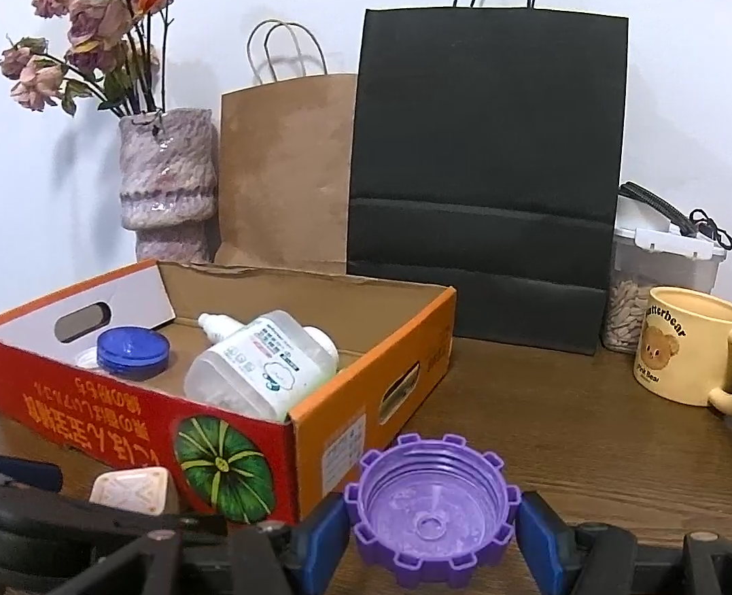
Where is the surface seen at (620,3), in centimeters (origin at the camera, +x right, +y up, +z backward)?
(26.2, 34.5, -44.3)

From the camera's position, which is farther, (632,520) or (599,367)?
(599,367)

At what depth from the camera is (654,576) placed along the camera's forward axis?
0.244 feet

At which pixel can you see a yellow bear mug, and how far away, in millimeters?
[691, 349], 329 millimeters

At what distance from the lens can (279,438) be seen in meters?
0.188

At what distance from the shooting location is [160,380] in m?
0.390

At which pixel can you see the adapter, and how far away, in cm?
[130, 490], 20.1 cm

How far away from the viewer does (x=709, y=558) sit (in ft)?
0.208

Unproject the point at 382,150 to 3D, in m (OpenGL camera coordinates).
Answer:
(0.013, 0.142, -0.475)

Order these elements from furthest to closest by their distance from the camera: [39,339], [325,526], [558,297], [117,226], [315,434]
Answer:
1. [117,226]
2. [558,297]
3. [39,339]
4. [315,434]
5. [325,526]

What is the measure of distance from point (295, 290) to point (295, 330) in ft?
0.372

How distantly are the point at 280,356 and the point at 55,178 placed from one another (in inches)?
31.18

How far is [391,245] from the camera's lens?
0.491 metres

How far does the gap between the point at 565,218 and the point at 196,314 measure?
1.220 ft

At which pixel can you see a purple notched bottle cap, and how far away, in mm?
(432, 508), 139 mm

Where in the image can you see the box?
[113,400]

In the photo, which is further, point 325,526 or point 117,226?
point 117,226

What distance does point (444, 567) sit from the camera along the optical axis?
11.4 cm

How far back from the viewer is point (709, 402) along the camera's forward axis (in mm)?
332

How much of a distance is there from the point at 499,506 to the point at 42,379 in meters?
0.279

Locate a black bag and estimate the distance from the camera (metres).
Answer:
(487, 179), 0.444 metres

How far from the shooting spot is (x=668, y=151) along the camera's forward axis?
46.9 cm
